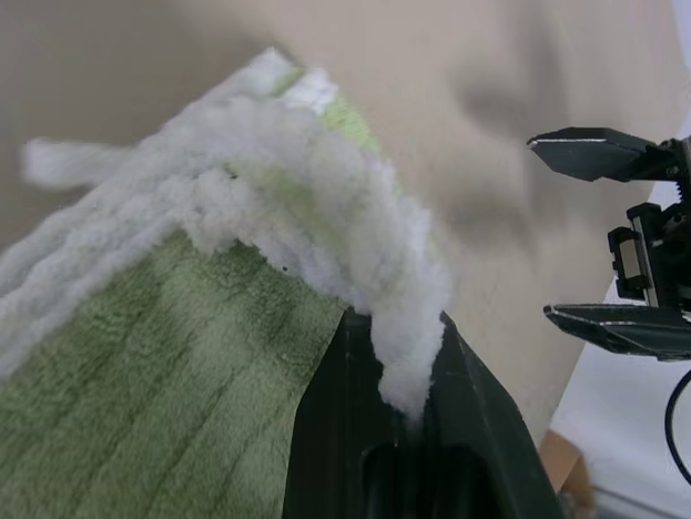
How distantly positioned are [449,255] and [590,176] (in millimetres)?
78

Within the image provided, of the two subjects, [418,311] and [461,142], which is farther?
[461,142]

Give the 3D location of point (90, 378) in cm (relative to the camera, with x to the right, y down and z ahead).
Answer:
(-4.5, 2.1, 7.6)

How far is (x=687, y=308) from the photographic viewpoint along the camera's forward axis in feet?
0.617

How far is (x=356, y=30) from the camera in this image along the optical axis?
0.165 metres

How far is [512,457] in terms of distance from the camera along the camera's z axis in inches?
2.28

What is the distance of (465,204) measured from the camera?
219 millimetres

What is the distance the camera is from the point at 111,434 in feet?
0.255

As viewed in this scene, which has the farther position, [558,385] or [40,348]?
[558,385]

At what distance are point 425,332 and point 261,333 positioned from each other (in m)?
0.043

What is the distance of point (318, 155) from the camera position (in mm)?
70

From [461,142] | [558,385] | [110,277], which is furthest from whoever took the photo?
[558,385]

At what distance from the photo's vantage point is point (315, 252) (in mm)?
75

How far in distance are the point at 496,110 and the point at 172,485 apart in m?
0.226

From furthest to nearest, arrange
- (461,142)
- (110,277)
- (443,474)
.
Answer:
(461,142), (110,277), (443,474)

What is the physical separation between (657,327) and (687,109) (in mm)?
425

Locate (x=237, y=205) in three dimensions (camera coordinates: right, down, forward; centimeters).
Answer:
(-2.0, -1.0, 8.2)

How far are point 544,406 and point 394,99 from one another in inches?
8.28

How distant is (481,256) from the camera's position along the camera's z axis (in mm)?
229

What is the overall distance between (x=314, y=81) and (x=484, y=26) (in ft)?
0.437

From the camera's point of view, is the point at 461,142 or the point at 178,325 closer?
the point at 178,325

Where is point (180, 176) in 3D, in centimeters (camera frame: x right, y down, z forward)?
(-3.2, -1.6, 8.5)

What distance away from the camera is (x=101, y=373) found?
0.077 m
